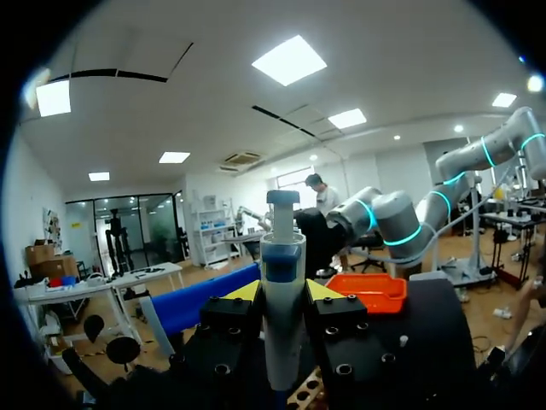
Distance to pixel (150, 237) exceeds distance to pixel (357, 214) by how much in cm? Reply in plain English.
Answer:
By about 406 centimeters.
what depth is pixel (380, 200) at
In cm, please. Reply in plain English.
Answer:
Roughly 37 centimeters from the viewpoint.
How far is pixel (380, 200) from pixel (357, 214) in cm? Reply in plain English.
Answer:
I get 7 centimeters.
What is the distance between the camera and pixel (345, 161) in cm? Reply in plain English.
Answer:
Approximately 506 centimeters.
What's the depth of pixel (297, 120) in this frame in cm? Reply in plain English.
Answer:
I'd say 275 centimeters.
